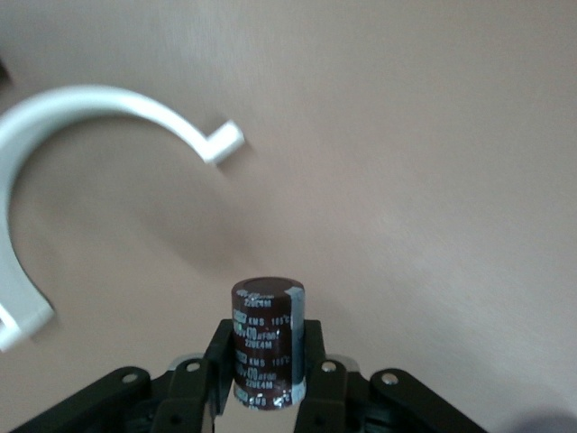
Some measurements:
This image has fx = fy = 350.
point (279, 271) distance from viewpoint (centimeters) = 23.1
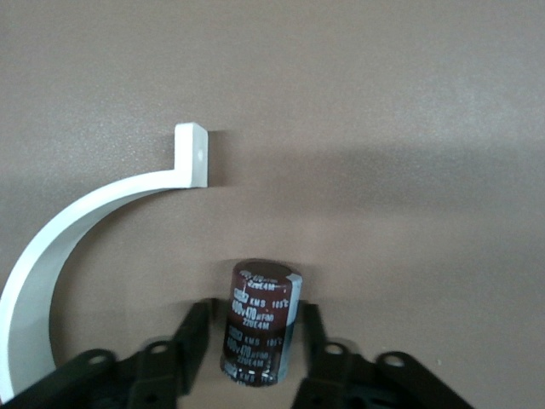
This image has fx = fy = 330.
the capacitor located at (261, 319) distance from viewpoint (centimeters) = 13.0
